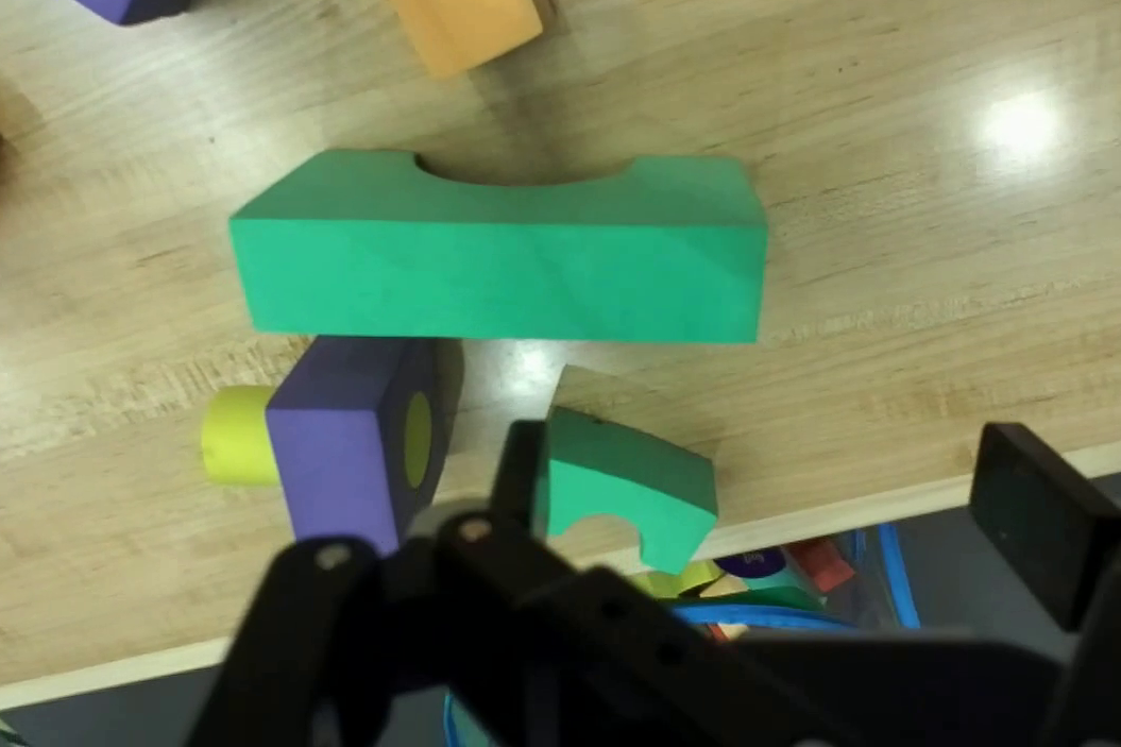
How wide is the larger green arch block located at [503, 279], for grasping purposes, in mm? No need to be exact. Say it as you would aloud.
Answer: forty-eight millimetres
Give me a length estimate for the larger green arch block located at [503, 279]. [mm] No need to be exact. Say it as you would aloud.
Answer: one hundred fifty-two millimetres
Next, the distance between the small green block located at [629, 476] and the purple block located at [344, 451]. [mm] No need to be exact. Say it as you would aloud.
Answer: one hundred seventeen millimetres
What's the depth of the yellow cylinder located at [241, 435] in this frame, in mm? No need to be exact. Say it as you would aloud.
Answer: two hundred eighty-three millimetres
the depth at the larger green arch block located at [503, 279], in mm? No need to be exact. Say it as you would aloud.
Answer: two hundred twenty-six millimetres
